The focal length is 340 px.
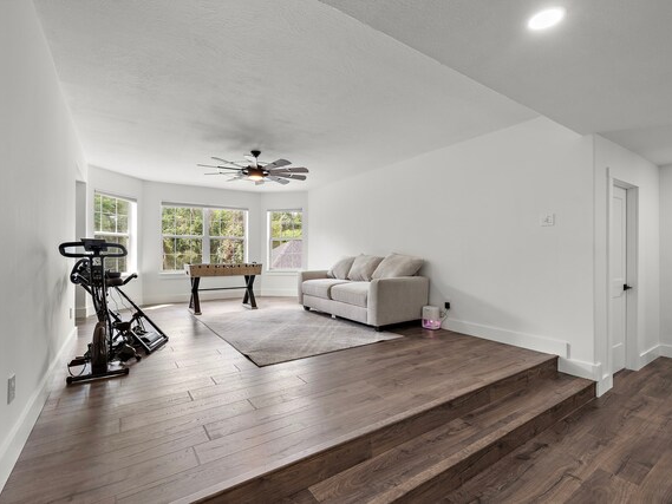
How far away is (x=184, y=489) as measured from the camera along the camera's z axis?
142 cm

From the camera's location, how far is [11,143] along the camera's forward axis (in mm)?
1664

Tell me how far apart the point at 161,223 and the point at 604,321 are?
6886mm

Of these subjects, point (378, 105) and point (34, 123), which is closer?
point (34, 123)

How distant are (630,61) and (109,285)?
3959 millimetres

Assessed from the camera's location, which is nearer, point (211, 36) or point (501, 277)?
point (211, 36)

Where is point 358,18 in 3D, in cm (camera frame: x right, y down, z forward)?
(10, -104, 150)

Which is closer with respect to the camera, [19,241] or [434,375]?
[19,241]

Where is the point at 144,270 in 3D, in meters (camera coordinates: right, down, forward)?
(-3.55, 0.35, 6.41)

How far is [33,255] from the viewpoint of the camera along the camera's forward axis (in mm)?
2118

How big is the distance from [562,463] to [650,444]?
721mm

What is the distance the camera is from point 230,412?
6.82 ft

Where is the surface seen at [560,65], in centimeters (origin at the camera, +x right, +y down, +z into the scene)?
(126, -104, 186)

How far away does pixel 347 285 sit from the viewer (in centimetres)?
469

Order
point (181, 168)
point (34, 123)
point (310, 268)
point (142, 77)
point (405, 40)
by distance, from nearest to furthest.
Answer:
point (405, 40), point (34, 123), point (142, 77), point (181, 168), point (310, 268)

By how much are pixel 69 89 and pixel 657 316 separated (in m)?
6.37

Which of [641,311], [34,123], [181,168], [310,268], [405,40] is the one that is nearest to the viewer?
[405,40]

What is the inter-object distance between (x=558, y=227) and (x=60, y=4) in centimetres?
391

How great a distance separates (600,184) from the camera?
2874mm

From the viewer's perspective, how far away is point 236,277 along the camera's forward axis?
7.26m

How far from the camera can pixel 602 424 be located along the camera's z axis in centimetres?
243

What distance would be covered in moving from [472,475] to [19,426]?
2.36m

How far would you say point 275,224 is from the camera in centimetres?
769
